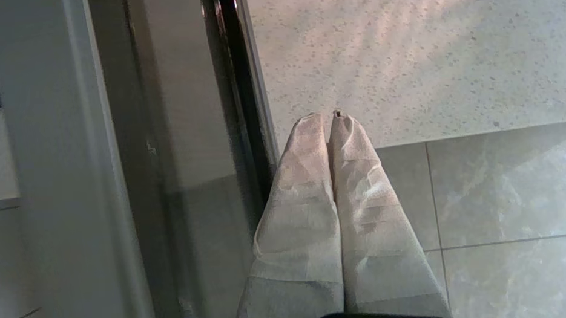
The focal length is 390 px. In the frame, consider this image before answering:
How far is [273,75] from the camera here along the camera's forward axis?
381 millimetres

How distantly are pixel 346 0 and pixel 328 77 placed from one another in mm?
77

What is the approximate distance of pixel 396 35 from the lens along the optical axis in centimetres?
36.6

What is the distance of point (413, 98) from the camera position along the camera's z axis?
366 millimetres

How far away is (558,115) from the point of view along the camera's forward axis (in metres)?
0.353

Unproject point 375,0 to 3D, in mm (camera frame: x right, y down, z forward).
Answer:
(88, -152, 367)

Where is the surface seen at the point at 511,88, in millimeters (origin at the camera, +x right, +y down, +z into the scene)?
(212, -66, 356)

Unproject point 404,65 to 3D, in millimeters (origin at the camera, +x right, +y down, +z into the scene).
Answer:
(115, -89, 366)

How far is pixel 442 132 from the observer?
1.185ft

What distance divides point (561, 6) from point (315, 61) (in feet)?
0.756

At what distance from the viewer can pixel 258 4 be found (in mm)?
380

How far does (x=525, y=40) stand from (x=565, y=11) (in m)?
0.043

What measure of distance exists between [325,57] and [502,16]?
16.8cm

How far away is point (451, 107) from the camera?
1.186 feet

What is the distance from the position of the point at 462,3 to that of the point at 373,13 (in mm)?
83

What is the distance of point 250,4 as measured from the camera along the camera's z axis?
0.381 m

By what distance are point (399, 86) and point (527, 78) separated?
116 millimetres

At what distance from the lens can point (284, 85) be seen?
380 mm
